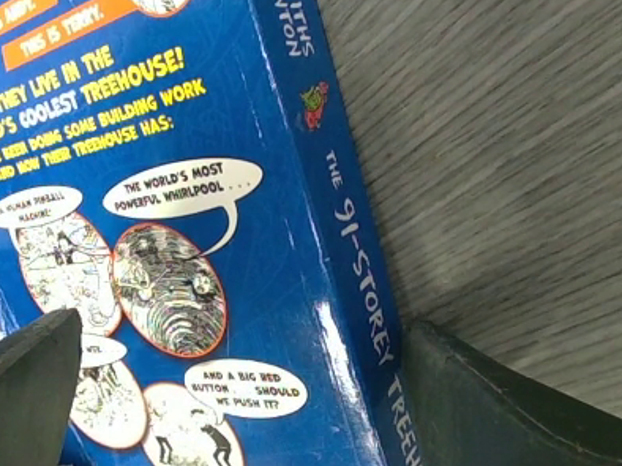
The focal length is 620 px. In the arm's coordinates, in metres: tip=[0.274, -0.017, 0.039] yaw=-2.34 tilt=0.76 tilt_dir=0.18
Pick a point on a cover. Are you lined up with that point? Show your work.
Cover: at (201, 237)
Spot straight below the gripper: (238, 325)
Gap right in the image ~ -0.008 m
Gap up in the image ~ 0.023 m
Image right, in the arm's axes = (cos(yaw), sin(yaw)) = (cos(-2.34), sin(-2.34)) = (-0.696, -0.718)
Image up, in the arm's axes = (-sin(yaw), cos(yaw)) = (0.718, -0.696)
Move = gap right * image right + gap up * image up = -0.008 * (-0.696, -0.718) + 0.023 * (0.718, -0.696) = (0.022, -0.010) m
New position = tip + move = (0.274, -0.017) + (0.022, -0.010) = (0.296, -0.027) m
Distance to move = sqrt(0.022**2 + (-0.010)**2) = 0.024 m
Lined up (within 0.02 m)? 0.024 >= 0.02, so no
